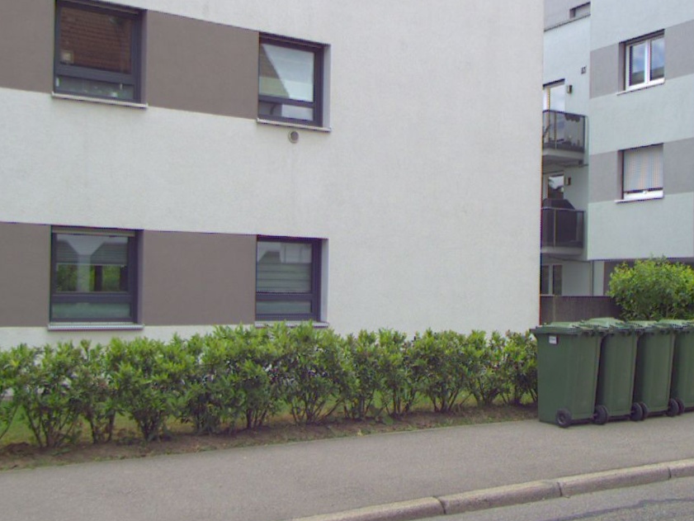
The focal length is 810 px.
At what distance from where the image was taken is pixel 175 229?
466 inches

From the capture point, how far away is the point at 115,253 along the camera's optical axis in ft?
38.5

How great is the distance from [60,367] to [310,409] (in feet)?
8.60

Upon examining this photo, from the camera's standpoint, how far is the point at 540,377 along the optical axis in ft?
28.9

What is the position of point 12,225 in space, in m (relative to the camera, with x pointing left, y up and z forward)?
(4.41, 0.44, 10.68)

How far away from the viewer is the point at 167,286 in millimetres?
11820

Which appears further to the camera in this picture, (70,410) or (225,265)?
(225,265)

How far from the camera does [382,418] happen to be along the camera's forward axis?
841 cm

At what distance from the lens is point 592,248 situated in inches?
874

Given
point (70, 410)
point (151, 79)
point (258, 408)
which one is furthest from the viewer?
point (151, 79)

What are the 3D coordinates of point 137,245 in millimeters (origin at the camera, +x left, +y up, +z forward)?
(3004, 200, 11571)

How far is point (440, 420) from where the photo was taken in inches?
326

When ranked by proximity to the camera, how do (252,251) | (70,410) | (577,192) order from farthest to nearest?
1. (577,192)
2. (252,251)
3. (70,410)

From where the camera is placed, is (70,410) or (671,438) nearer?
(70,410)

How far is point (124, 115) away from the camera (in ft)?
37.7

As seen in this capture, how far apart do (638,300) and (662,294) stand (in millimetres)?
461

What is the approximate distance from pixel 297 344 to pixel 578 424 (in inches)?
117

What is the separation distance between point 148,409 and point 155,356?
0.50m

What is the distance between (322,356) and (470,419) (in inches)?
68.2

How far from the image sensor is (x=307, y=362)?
8.28 metres

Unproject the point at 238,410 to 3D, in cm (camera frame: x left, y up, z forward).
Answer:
(112, -149, 832)

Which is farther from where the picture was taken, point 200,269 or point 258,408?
point 200,269

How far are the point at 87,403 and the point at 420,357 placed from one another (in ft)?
11.4
